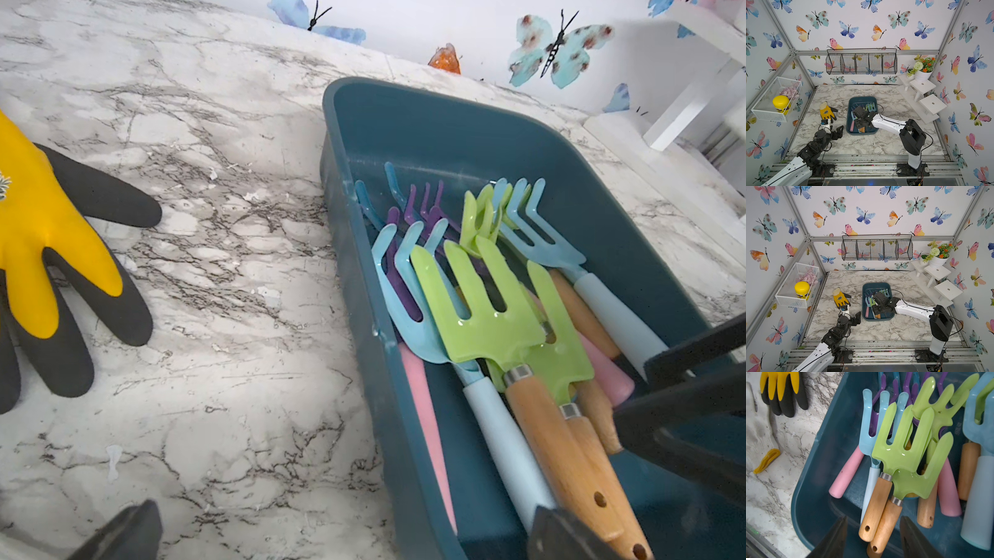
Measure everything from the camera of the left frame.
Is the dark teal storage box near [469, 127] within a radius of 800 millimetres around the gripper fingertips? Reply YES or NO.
YES

